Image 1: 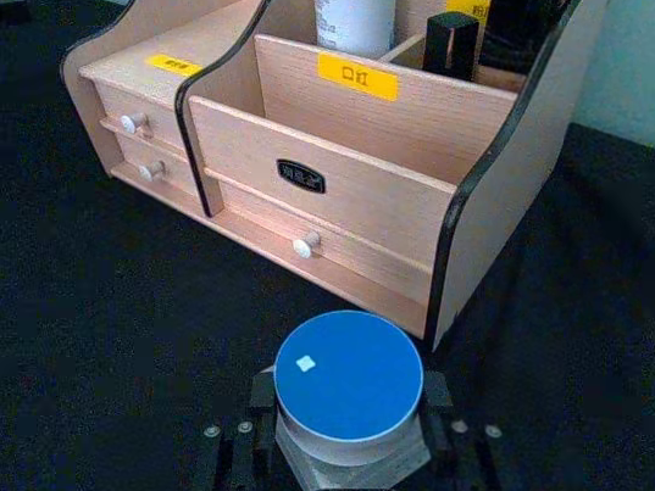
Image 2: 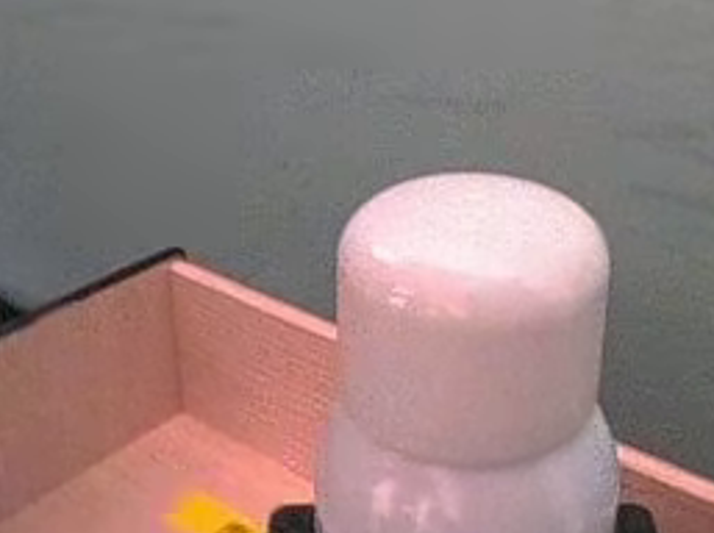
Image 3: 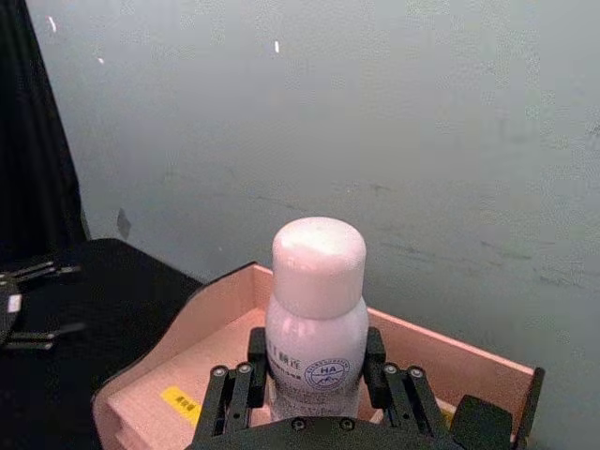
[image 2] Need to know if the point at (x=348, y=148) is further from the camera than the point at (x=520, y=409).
Yes
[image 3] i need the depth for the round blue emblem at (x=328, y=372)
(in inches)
5.2 in
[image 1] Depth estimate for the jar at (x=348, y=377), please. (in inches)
5.8 in
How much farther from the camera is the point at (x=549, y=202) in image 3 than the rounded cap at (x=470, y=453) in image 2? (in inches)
6.1 in
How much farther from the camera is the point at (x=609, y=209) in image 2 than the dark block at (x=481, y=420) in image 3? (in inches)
5.0 in
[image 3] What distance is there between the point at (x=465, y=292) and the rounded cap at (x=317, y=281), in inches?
10.9 in
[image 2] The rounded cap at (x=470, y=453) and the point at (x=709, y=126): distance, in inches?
7.6 in
